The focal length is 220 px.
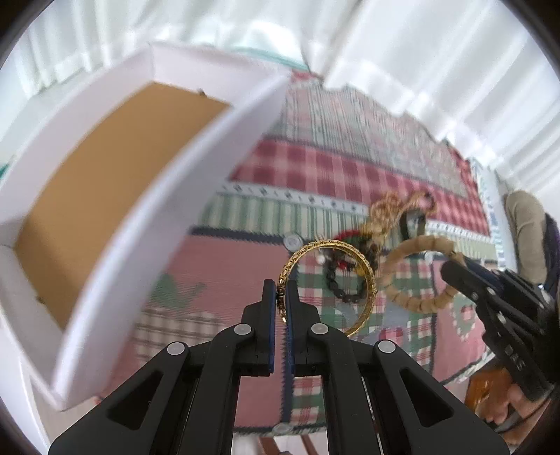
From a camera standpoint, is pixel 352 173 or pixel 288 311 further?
pixel 352 173

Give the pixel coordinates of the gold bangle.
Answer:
[368, 276]

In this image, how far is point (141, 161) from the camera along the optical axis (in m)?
0.251

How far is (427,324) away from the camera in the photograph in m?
0.254

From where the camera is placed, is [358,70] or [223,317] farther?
[358,70]

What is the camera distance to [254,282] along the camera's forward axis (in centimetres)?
23.1

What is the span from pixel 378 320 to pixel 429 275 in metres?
0.132

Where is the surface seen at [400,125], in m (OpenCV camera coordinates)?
(0.304, -0.264, 0.425)

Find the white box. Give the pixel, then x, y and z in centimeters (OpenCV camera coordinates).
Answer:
(196,182), at (-7.6, -4.6, 18.7)

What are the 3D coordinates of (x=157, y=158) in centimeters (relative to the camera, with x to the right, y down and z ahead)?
(-17.0, -10.3, 25.8)

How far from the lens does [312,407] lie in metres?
0.182

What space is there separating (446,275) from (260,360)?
0.153m

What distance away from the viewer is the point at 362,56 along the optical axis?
1.103 feet

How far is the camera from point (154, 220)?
148mm

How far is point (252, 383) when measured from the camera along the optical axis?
0.612ft

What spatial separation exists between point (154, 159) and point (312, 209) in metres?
0.232

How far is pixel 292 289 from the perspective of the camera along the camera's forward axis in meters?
0.106

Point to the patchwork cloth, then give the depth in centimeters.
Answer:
(245,280), 23.0 centimeters

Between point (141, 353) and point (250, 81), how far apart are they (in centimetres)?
38.8

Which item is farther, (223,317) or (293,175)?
(293,175)
